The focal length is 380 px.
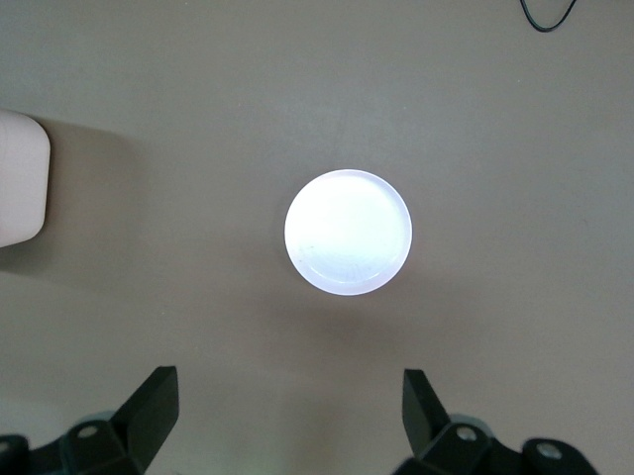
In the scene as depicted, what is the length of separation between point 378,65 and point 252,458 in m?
0.660

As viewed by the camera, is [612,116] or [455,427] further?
[612,116]

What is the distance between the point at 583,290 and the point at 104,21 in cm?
81.7

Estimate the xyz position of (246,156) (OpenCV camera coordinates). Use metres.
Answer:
(-0.110, -0.124, 0.576)

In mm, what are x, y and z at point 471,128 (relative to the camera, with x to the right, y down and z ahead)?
(216, -158, 543)

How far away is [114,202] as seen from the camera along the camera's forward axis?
603 millimetres

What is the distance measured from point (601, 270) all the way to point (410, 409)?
0.564 meters

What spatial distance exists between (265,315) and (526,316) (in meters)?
0.399

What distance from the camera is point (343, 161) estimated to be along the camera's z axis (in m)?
0.565

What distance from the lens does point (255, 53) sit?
55.4 cm

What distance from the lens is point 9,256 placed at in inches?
24.88

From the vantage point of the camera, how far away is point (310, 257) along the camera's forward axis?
58.4 centimetres

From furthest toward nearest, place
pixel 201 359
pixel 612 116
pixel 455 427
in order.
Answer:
pixel 201 359 → pixel 612 116 → pixel 455 427

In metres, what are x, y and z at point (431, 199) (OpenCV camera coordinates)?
(0.164, -0.058, 0.562)

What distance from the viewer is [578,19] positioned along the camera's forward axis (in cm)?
51.4

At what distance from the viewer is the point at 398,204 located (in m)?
0.548

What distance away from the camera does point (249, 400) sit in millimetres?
632

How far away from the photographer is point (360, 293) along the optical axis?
58.4 centimetres

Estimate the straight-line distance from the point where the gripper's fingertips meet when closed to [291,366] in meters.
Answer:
0.478

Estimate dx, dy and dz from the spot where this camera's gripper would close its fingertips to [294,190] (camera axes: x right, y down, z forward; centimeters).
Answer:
(-2.7, -13.3, 41.3)

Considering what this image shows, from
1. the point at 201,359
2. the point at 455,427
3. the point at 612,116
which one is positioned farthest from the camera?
the point at 201,359

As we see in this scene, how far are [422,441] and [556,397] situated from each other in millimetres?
599

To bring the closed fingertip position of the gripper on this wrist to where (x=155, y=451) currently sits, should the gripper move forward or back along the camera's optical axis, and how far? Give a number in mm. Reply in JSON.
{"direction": "back", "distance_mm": 37}

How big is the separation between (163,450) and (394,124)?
66.2 cm

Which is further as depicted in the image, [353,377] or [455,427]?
[353,377]

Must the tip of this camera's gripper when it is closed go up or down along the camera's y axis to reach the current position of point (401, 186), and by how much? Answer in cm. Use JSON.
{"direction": "up", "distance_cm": 13.7}

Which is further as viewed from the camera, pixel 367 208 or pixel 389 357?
pixel 389 357
